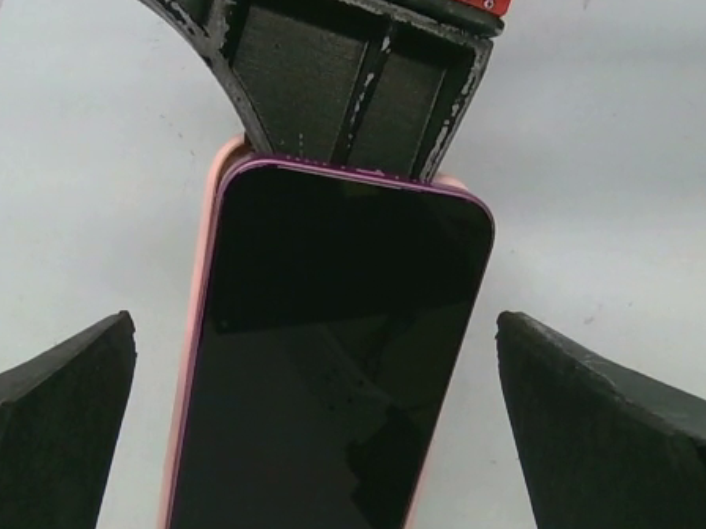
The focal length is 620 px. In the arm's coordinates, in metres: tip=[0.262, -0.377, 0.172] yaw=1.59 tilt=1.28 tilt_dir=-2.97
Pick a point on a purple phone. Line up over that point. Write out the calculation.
Purple phone: pixel (339, 279)
Going straight down, the gripper lands at: (328, 327)
Error right in the image ≈ 0.005 m
Error up in the image ≈ 0.011 m
Image right, in the arm's axes = (cos(yaw), sin(yaw)) = (cos(1.59), sin(1.59)) = (-0.019, 1.000)
Image up, in the arm's axes = (-sin(yaw), cos(yaw)) = (-1.000, -0.019)
Move = error right × image right + error up × image up = 0.005 × (-0.019, 1.000) + 0.011 × (-1.000, -0.019) = (-0.011, 0.005) m
New position = tip + move = (0.262, -0.377) + (-0.011, 0.005) = (0.251, -0.372) m
Length of the move = √((-0.011)² + 0.005²) = 0.012 m
Lined up to begin with (within 0.02 m)? 0.012 < 0.02, so yes
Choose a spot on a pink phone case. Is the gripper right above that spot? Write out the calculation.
Pink phone case: pixel (234, 158)
Going straight down, the gripper lands at: (328, 327)
Error right in the image ≈ -0.012 m
Error up in the image ≈ 0.038 m
Image right, in the arm's axes = (cos(yaw), sin(yaw)) = (cos(1.59), sin(1.59)) = (-0.019, 1.000)
Image up, in the arm's axes = (-sin(yaw), cos(yaw)) = (-1.000, -0.019)
Move = error right × image right + error up × image up = -0.012 × (-0.019, 1.000) + 0.038 × (-1.000, -0.019) = (-0.038, -0.013) m
New position = tip + move = (0.262, -0.377) + (-0.038, -0.013) = (0.224, -0.390) m
Length of the move = √((-0.038)² + (-0.013)²) = 0.040 m
Lined up (within 0.02 m)? 0.040 ≥ 0.02, so no
